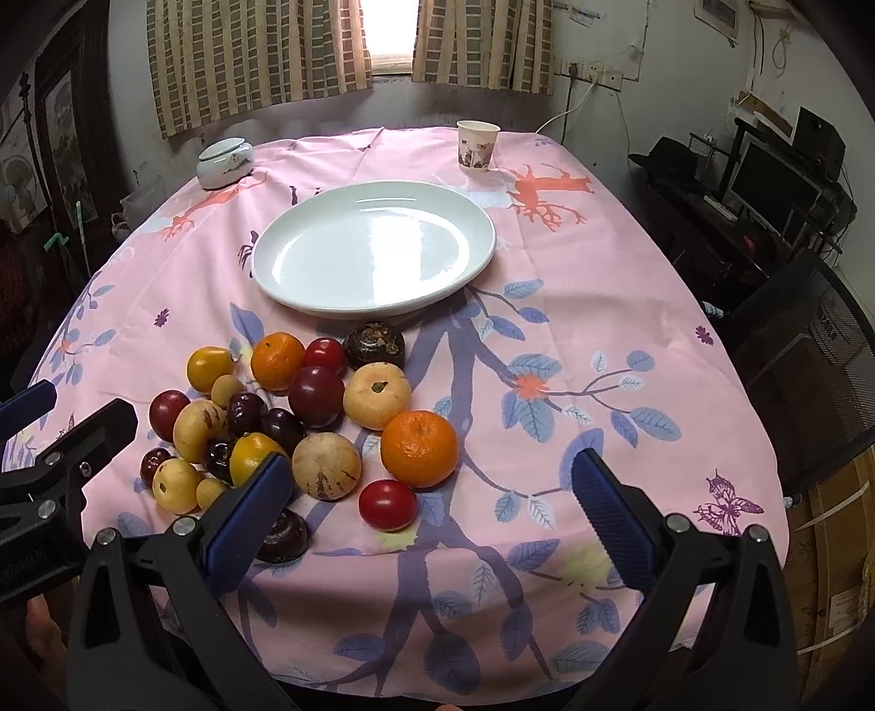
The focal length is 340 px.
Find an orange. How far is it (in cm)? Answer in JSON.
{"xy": [420, 445], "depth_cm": 18.0}
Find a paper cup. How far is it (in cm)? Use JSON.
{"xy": [478, 137], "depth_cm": 45.2}
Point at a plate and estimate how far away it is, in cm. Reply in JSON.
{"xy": [384, 248], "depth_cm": 34.9}
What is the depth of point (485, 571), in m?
0.145
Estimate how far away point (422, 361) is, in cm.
26.2
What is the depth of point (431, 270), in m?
0.323
